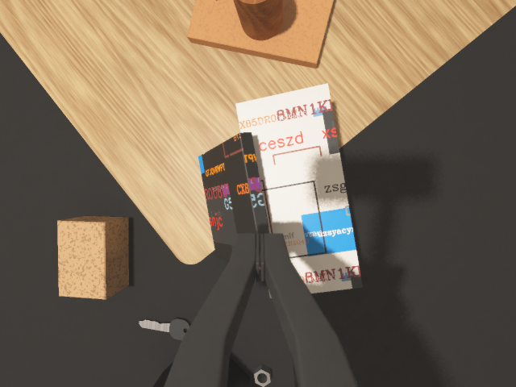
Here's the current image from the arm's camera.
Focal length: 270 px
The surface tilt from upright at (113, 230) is 0°.
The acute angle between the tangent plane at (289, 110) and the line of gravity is 90°.
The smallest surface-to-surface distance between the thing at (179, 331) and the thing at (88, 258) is 3.3 cm.
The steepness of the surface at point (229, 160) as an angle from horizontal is 50°.
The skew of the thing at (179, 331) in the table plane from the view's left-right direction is 6°.
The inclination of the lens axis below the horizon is 82°.
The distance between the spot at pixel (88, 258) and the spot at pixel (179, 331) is 9.7 cm.
